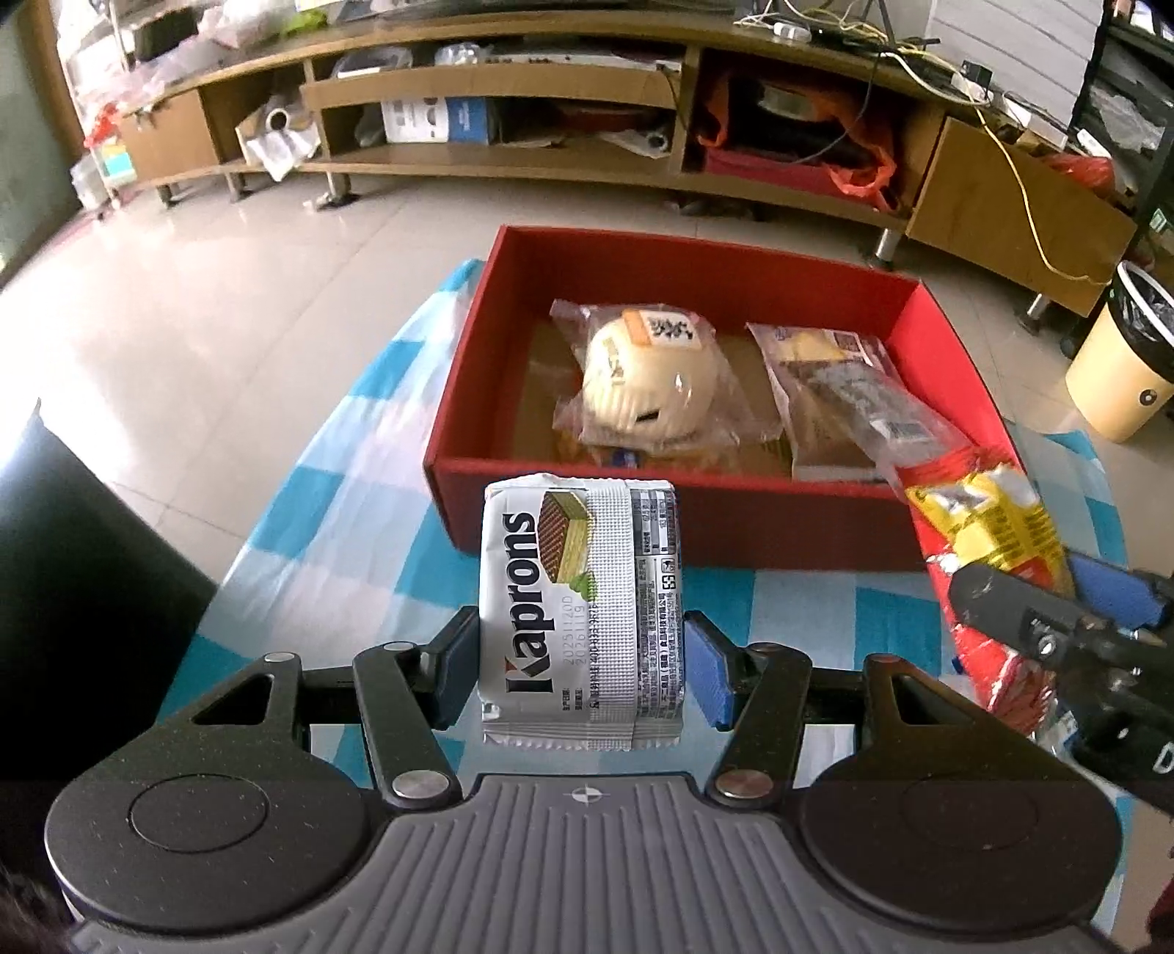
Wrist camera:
* **width of the white snack packet @ (580, 561):** 0.05 metres.
* **the white snack packet @ (580, 561) measured length:** 0.07 metres.
* **the white snack packet @ (580, 561) depth from viewpoint:** 0.15 metres.
* **measured depth of the red box @ (756, 521):** 0.22 metres.
* **lens-to-blue checked cloth distance:** 0.25 metres.
* **estimated 3D distance, the red box @ (756, 521) to the white snack packet @ (580, 561):** 0.10 metres.
